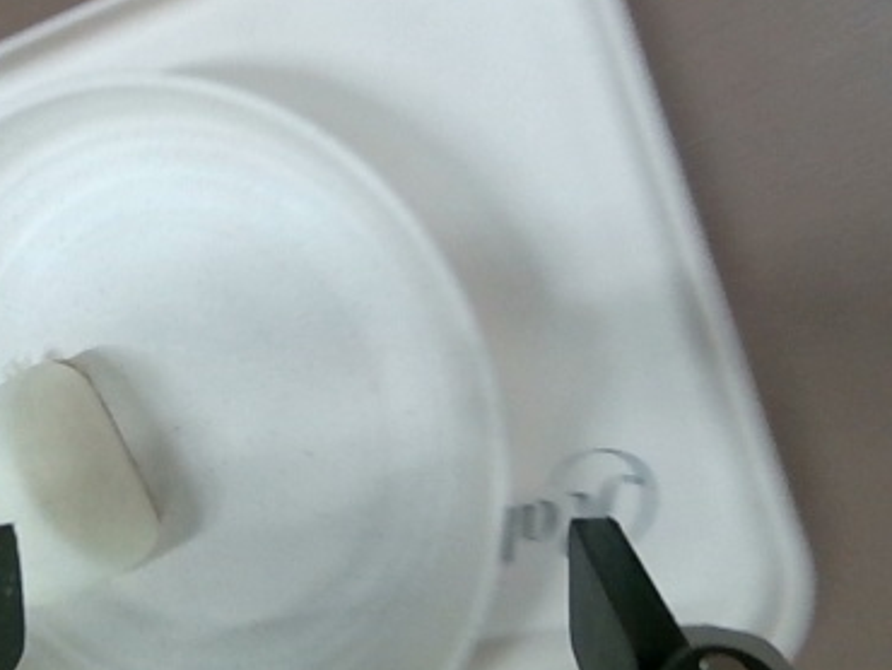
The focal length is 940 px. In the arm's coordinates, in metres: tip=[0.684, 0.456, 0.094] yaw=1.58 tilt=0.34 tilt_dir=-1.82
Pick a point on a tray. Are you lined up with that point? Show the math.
Tray: pixel (594, 75)
Going straight down, the gripper lands at: (423, 412)
Error right in the picture ~ 0.045 m
Error up in the picture ~ 0.088 m
Picture right, in the arm's axes = (cos(yaw), sin(yaw)) = (cos(1.58), sin(1.58)) = (-0.009, 1.000)
Picture up, in the arm's axes = (-sin(yaw), cos(yaw)) = (-1.000, -0.009)
Move = error right * picture right + error up * picture up = 0.045 * (-0.009, 1.000) + 0.088 * (-1.000, -0.009) = (-0.088, 0.044) m
New position = tip + move = (0.684, 0.456) + (-0.088, 0.044) = (0.596, 0.500) m
Distance to move = sqrt((-0.088)**2 + 0.044**2) = 0.098 m
Lined up (within 0.02 m)? 0.098 >= 0.02, so no
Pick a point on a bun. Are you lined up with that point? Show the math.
Bun: pixel (66, 459)
Going straight down, the gripper lands at: (423, 412)
Error right in the picture ~ -0.095 m
Error up in the picture ~ -0.013 m
Picture right, in the arm's axes = (cos(yaw), sin(yaw)) = (cos(1.58), sin(1.58)) = (-0.009, 1.000)
Picture up, in the arm's axes = (-sin(yaw), cos(yaw)) = (-1.000, -0.009)
Move = error right * picture right + error up * picture up = -0.095 * (-0.009, 1.000) + (-0.013) * (-1.000, -0.009) = (0.014, -0.095) m
New position = tip + move = (0.684, 0.456) + (0.014, -0.095) = (0.698, 0.361) m
Distance to move = sqrt(0.014**2 + (-0.095)**2) = 0.096 m
Lined up (within 0.02 m)? 0.096 >= 0.02, so no
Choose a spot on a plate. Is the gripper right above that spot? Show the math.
Plate: pixel (280, 319)
Going straight down, the gripper lands at: (423, 412)
Error right in the picture ~ -0.040 m
Error up in the picture ~ 0.024 m
Picture right, in the arm's axes = (cos(yaw), sin(yaw)) = (cos(1.58), sin(1.58)) = (-0.009, 1.000)
Picture up, in the arm's axes = (-sin(yaw), cos(yaw)) = (-1.000, -0.009)
Move = error right * picture right + error up * picture up = -0.040 * (-0.009, 1.000) + 0.024 * (-1.000, -0.009) = (-0.024, -0.040) m
New position = tip + move = (0.684, 0.456) + (-0.024, -0.040) = (0.660, 0.416) m
Distance to move = sqrt((-0.024)**2 + (-0.040)**2) = 0.047 m
Lined up (within 0.02 m)? 0.047 >= 0.02, so no
